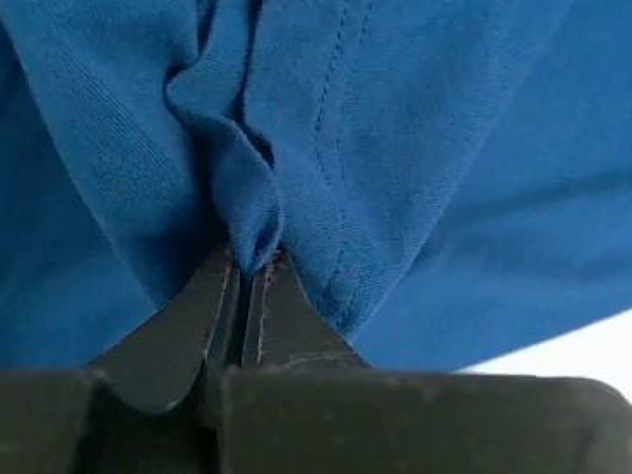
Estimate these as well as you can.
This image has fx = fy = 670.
the spot at pixel (451,64) range from camera (centimeters): 17.0
the spot at pixel (163,214) range from camera (centimeters): 13.2
the spot at pixel (463,24) range from camera (centimeters): 17.1
the spot at pixel (485,197) range from camera (centimeters): 27.1
the spot at pixel (4,59) range from camera (centimeters): 15.0
the spot at pixel (554,48) range from camera (centimeters): 25.3
direct distance the spot at pixel (304,79)–the spot at pixel (4,59) (centimeters): 7.0
3D distance between the spot at pixel (485,197) and the spot at pixel (554,48) (centimeters): 6.2
